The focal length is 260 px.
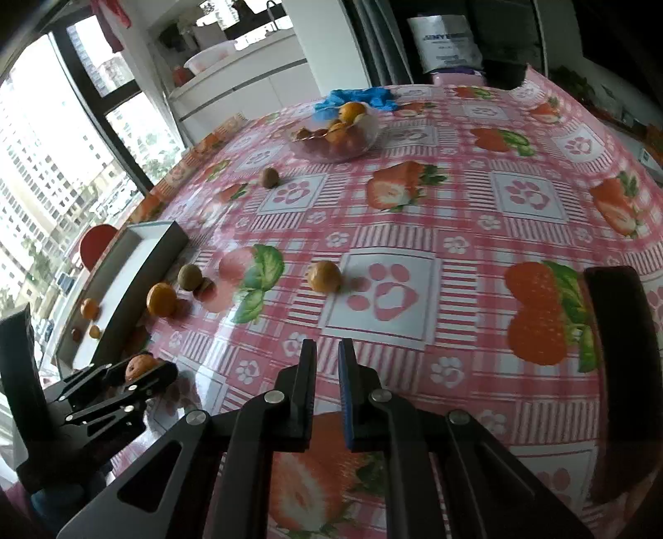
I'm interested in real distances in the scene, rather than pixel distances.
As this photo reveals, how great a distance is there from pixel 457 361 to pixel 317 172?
0.861ft

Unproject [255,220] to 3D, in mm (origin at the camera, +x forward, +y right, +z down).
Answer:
(276, -79, -71)

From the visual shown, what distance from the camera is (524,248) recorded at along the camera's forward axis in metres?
0.148

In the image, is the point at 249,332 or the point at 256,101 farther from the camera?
the point at 256,101

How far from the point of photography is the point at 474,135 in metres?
0.251

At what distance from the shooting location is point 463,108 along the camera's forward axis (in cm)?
31.1

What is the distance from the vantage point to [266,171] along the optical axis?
0.296 meters

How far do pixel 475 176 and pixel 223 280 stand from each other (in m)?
0.271

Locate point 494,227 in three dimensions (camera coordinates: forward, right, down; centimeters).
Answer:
(16.8, 13.6, -4.5)

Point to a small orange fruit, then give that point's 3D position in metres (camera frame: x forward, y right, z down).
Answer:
(324, 276), at (0.176, 0.000, -0.005)

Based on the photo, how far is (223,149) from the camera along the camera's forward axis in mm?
537

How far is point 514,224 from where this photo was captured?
16.3 centimetres

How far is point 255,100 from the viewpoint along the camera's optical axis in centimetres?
125.8

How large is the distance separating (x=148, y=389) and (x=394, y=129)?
0.419m

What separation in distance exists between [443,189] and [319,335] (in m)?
0.174

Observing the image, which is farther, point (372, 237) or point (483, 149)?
point (483, 149)

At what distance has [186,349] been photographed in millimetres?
198

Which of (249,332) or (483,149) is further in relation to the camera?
(483,149)
